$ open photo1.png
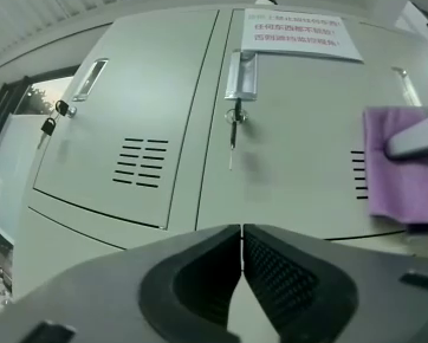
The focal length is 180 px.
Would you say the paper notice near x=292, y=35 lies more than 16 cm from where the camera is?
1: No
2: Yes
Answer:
2
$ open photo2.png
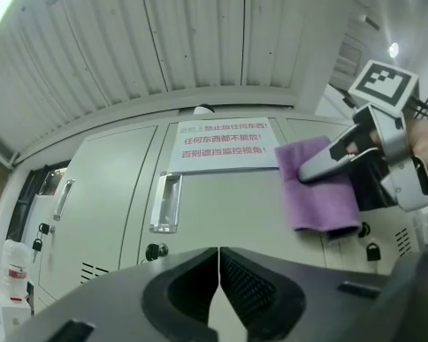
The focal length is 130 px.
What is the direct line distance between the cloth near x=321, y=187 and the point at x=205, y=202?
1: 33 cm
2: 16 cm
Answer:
2
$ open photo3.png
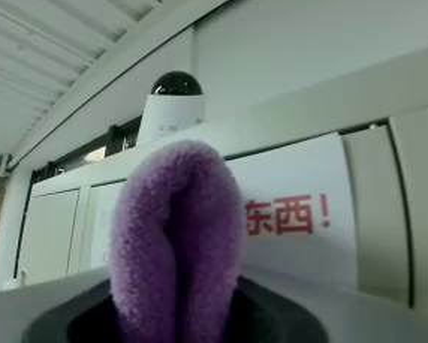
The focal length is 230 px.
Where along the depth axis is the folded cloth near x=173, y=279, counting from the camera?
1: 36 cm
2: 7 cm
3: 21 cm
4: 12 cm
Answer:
2
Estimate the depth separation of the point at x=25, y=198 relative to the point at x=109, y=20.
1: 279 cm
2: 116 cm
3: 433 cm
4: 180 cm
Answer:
4
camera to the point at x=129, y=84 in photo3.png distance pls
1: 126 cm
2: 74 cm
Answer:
1
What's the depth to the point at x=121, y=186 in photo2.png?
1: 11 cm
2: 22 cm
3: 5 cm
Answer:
2
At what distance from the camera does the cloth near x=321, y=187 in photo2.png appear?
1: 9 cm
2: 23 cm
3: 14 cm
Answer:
3
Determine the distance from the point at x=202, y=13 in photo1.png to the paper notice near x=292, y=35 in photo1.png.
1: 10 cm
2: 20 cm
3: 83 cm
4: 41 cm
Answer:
2
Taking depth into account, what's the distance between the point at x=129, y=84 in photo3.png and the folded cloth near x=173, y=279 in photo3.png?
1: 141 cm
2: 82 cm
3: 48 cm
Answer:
1
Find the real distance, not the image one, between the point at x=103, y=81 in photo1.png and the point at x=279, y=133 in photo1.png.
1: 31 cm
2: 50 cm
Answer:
1
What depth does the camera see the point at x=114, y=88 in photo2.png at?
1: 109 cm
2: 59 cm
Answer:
1
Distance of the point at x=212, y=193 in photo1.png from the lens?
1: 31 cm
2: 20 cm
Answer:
2
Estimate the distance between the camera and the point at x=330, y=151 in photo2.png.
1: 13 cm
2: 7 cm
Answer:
1
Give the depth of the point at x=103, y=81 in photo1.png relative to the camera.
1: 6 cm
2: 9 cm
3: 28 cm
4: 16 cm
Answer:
3
